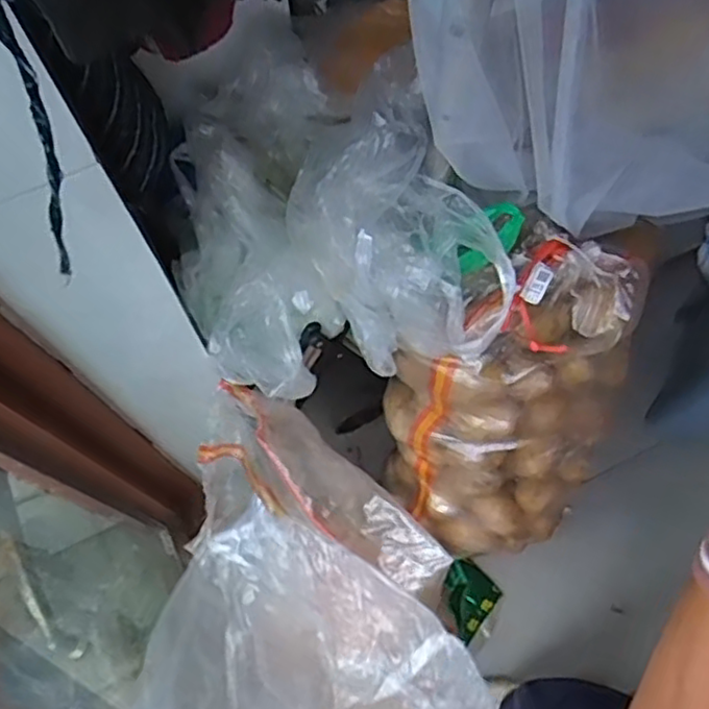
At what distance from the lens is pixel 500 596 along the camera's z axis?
119.1 centimetres

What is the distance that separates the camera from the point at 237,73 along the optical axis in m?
0.82

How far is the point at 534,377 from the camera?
792mm

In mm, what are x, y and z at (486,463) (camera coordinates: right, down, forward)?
(172, 142, 894)

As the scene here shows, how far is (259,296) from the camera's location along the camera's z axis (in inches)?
29.03

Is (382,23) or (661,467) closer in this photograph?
(382,23)

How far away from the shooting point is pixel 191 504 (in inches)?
46.51

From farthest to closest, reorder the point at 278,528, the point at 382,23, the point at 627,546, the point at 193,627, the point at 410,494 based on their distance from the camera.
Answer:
the point at 627,546 → the point at 410,494 → the point at 382,23 → the point at 278,528 → the point at 193,627

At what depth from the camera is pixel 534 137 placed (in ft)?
2.19

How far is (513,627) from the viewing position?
1.17 meters

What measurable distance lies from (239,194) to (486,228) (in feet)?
0.90

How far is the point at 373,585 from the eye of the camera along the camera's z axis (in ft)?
1.87

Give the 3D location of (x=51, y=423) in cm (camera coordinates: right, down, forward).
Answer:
(-32.2, 7.4, 72.8)

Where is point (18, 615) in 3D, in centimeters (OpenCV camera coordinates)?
(-63.5, 49.3, 129.3)

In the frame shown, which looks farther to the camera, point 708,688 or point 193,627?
point 193,627

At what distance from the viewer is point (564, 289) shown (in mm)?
781

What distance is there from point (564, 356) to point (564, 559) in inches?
23.06

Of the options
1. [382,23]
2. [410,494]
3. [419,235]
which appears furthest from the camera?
[410,494]

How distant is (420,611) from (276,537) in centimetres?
13.2

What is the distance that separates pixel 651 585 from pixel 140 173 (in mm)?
1069

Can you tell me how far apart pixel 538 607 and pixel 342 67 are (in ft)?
3.03

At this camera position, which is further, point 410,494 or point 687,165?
point 410,494

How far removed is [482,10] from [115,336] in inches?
21.73
